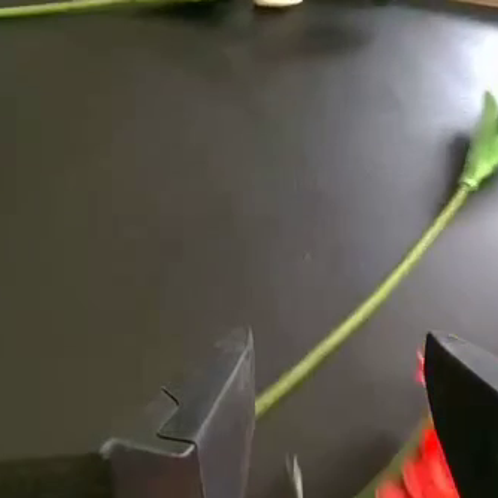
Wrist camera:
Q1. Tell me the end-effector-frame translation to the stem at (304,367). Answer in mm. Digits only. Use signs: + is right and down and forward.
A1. -15, 62, 93

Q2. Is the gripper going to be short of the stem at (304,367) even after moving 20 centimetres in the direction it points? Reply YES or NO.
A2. NO

